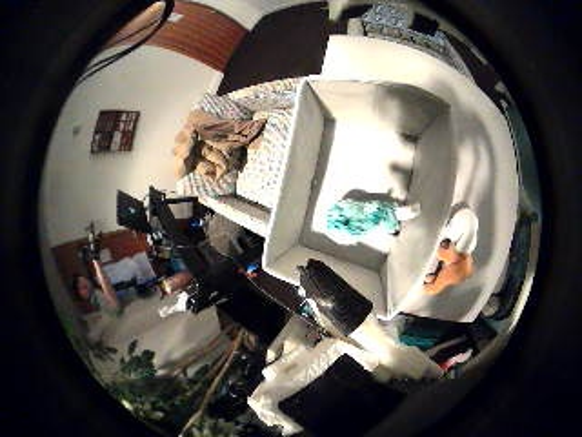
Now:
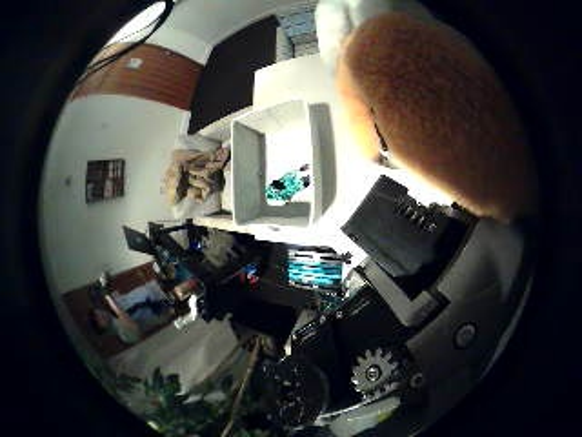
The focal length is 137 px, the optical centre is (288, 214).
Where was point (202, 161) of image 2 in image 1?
[225, 130]
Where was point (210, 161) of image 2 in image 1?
[234, 132]
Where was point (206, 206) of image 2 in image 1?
[217, 186]
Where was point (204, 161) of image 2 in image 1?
[227, 131]
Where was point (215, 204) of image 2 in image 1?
[229, 186]
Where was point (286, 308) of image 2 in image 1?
[277, 307]
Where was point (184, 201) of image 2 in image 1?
[192, 175]
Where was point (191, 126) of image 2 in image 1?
[222, 87]
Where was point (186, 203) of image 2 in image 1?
[194, 178]
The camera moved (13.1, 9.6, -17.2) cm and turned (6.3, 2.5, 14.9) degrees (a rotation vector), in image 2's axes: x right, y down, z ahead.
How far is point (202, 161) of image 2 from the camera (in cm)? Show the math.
In image 1: (225, 130)
Lens distortion: too large to triangulate
Estimated depth ≈ 84.5 cm
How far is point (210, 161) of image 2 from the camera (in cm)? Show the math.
In image 1: (234, 132)
Lens distortion: too large to triangulate
Estimated depth ≈ 89.1 cm
